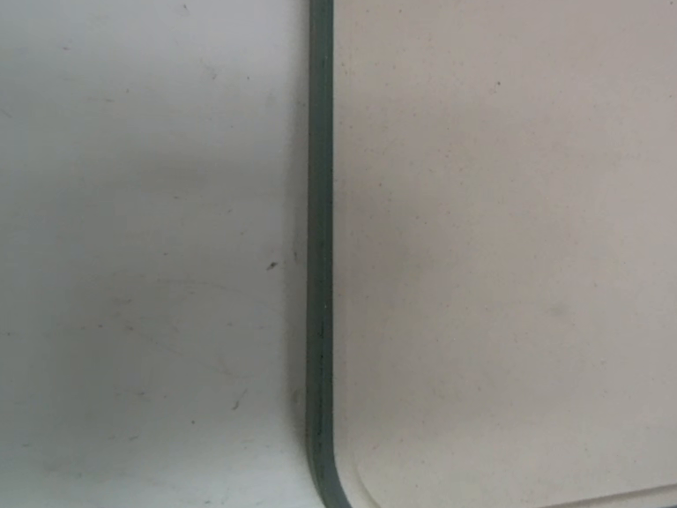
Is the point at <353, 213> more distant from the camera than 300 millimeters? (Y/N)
N.

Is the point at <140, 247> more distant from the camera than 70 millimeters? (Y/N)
Y.

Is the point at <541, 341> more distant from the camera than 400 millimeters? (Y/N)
N.

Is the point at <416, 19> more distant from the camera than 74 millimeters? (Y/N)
Y.

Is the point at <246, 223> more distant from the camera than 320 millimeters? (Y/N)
N.

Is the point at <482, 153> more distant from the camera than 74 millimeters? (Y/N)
Y.

